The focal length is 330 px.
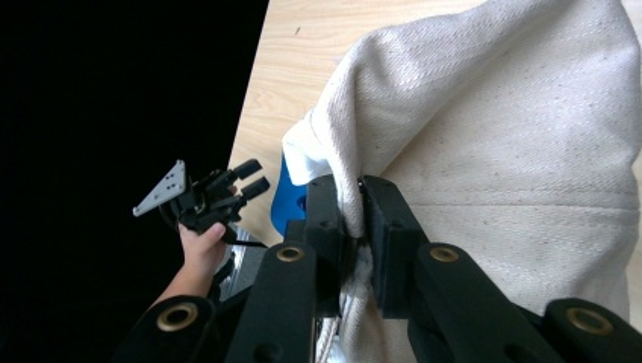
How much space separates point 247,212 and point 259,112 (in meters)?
0.193

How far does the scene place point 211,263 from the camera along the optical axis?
51.7 centimetres

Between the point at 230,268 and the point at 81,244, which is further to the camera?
the point at 230,268

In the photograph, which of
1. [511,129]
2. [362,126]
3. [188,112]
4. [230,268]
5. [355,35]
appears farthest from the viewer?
[230,268]

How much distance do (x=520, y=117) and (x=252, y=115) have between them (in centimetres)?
55.3

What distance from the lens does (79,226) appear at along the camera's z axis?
107.8 cm

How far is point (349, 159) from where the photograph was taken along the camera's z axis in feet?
0.308

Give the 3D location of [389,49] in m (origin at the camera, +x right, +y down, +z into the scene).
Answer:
(0.023, -0.043, 0.108)

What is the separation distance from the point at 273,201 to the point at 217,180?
0.367ft

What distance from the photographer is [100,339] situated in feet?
4.179

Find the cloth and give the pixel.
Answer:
[500,152]

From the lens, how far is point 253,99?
64.8cm

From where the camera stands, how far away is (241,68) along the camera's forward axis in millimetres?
1345

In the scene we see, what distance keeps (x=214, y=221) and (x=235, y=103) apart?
1000 millimetres

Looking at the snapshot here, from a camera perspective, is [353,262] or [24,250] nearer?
[353,262]

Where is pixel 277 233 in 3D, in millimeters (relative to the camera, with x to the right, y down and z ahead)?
(-73, 91, 569)

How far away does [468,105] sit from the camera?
152 mm

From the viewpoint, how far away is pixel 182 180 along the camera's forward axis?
441mm
